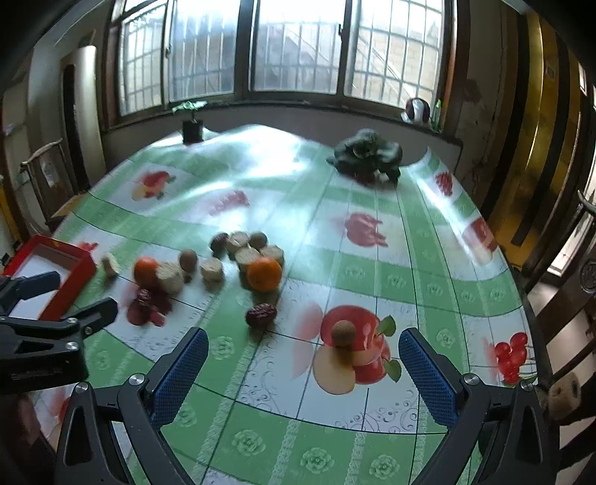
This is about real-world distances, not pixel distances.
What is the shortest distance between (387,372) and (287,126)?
1351mm

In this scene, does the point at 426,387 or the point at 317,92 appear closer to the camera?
the point at 426,387

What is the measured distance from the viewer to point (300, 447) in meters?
0.12

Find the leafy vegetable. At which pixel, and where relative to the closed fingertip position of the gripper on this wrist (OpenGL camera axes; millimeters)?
(367, 155), offset (148, 279, -321)

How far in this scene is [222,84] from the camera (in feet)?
3.87

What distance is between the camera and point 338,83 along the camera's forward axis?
103.2 cm

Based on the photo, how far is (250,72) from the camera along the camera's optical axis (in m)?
1.07

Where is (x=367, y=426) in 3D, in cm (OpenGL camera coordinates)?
(5.0, -12.0, -13.6)

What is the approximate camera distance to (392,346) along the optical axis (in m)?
0.19

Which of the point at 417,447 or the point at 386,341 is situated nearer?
the point at 417,447

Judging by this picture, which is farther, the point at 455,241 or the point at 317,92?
the point at 317,92

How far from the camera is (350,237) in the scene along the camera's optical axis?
0.31 metres

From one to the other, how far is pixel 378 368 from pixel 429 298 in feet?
0.37

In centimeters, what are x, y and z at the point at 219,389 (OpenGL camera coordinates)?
(-6.1, -9.6, -15.1)

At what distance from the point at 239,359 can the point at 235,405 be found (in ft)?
0.13

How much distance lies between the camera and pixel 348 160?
46.9 cm

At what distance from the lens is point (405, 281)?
251 mm

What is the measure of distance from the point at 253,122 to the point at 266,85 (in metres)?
0.33
